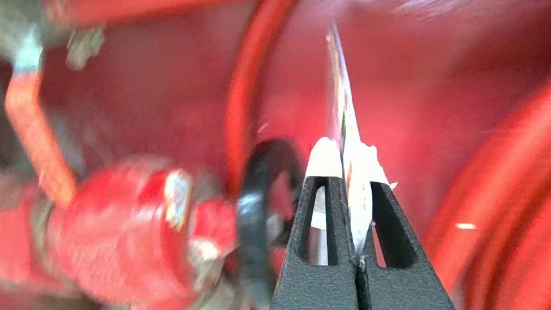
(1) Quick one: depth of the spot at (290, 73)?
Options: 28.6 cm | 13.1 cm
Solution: 28.6 cm
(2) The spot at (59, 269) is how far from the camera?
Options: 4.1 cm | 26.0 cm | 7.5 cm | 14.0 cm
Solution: 26.0 cm
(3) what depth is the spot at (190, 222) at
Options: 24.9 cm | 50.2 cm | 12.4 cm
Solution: 24.9 cm
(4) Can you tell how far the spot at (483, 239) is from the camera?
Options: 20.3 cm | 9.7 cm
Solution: 20.3 cm
